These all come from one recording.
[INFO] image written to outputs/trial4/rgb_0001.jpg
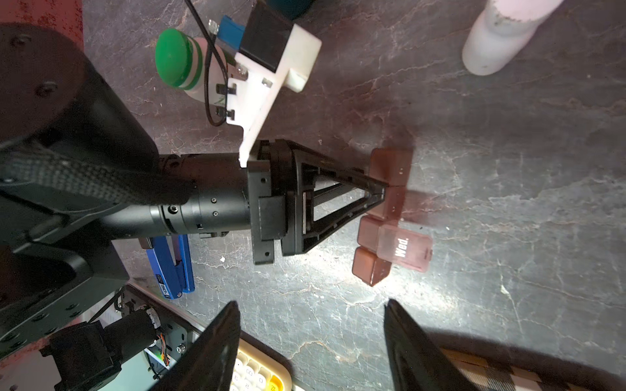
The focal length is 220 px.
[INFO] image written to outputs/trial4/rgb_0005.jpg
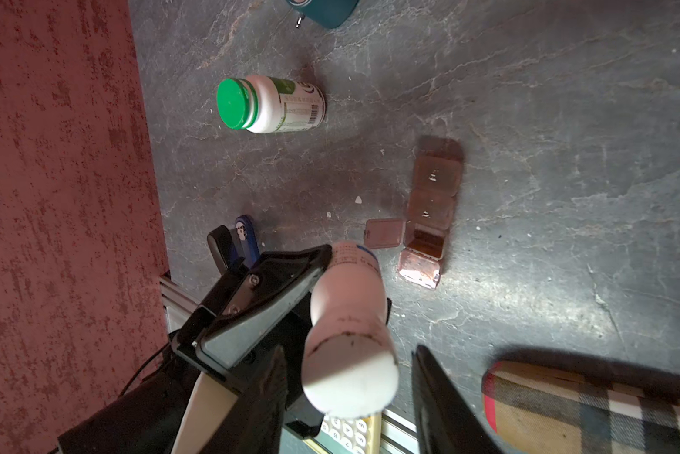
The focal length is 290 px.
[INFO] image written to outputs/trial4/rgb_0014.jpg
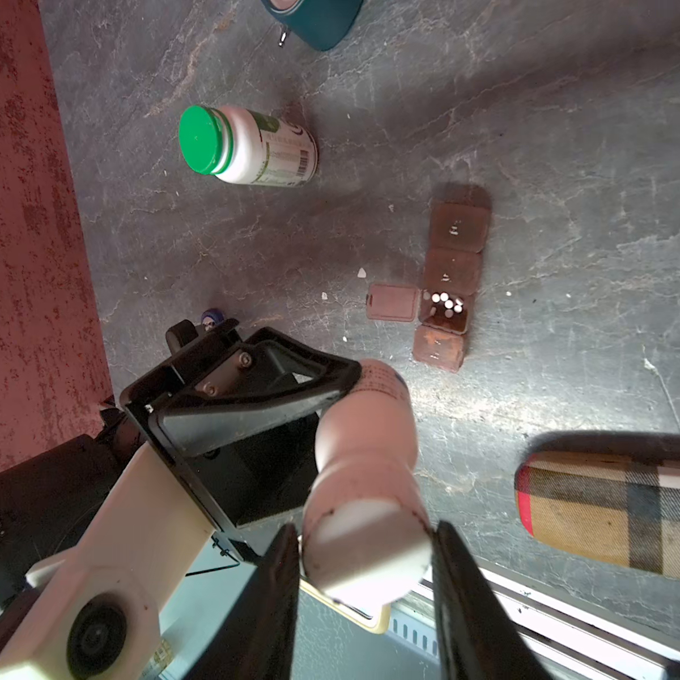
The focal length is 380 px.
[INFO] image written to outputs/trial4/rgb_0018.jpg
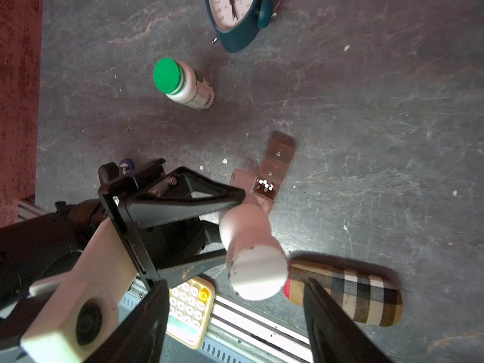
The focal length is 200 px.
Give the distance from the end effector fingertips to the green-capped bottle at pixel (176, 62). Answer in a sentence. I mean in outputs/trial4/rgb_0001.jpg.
The distance from the fingertips to the green-capped bottle at pixel (176, 62) is 20 cm.
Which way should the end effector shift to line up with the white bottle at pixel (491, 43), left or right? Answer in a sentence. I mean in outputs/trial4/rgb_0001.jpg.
Horizontally, the white bottle at pixel (491, 43) is offset from the gripper to the right.
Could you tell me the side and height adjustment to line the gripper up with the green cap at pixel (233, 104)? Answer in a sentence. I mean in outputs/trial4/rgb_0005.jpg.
The alignment correction needed for the green cap at pixel (233, 104) in the gripper frame is 9 cm to the left and 4 cm up.
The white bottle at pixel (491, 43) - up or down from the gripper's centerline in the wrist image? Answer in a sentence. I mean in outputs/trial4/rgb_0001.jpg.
In the gripper's camera frame, the direction toward the white bottle at pixel (491, 43) is up.
